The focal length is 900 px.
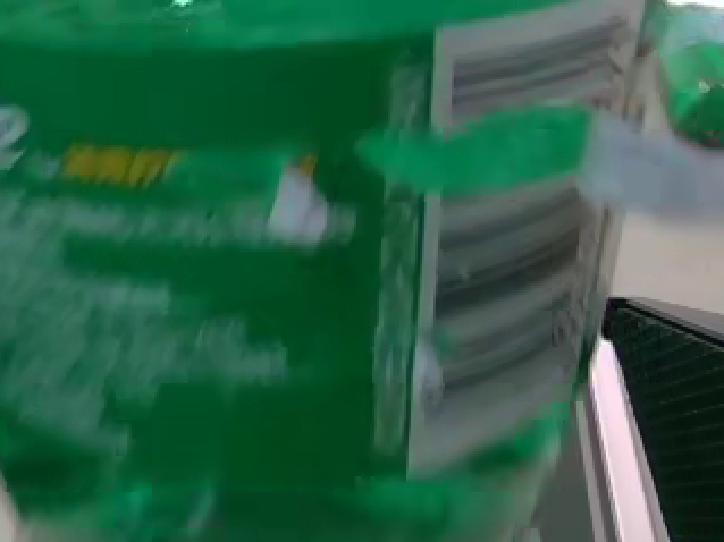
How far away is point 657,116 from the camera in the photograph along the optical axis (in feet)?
1.463

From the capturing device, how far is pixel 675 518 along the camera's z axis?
95mm

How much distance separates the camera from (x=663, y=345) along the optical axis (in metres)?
0.095

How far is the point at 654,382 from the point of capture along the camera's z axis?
0.098 metres

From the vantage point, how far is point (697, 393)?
0.293 feet
